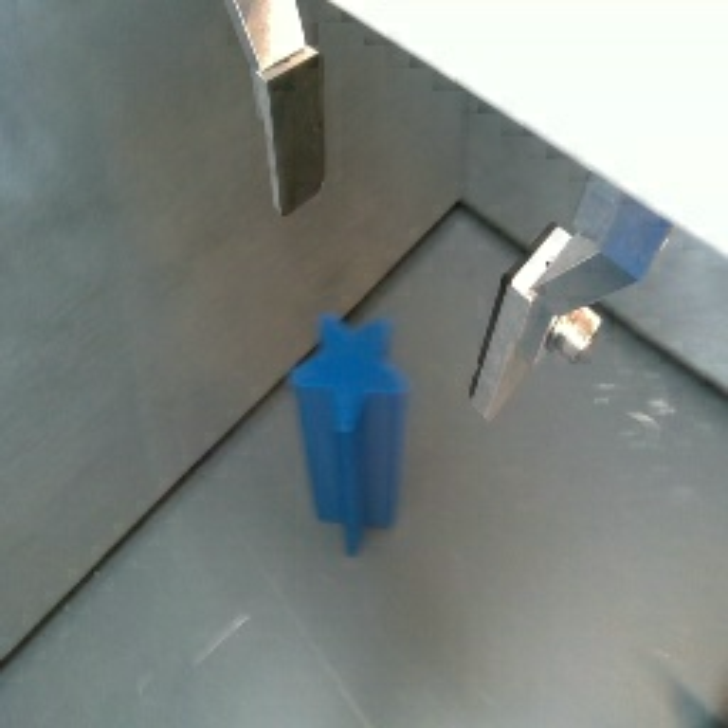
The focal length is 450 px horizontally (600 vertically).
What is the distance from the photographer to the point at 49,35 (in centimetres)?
21.3

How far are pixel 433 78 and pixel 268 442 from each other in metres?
0.232

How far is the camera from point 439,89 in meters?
0.335

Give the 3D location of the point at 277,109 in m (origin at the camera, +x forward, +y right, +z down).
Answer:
(0.119, -0.021, -0.052)

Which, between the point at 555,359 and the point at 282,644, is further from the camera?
the point at 555,359

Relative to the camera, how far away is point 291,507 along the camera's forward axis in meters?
0.252

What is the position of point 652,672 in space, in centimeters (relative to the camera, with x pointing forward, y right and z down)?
(21.1, 14.2, 11.0)

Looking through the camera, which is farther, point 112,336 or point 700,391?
point 700,391

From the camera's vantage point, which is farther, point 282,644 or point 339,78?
point 339,78

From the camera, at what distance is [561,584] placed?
23.0 cm

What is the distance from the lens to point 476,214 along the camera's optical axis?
14.17 inches

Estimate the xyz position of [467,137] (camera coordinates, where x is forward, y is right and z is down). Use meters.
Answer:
(0.356, 0.090, -0.138)

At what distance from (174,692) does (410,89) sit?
314mm

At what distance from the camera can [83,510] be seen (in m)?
0.229

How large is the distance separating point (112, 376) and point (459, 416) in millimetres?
198

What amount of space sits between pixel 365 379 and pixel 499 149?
242mm

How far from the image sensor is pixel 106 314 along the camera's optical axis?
0.231m

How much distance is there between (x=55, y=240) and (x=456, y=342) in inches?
9.27

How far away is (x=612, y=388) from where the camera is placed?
284 mm

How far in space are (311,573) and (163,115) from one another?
0.202m

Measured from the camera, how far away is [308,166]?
0.433ft
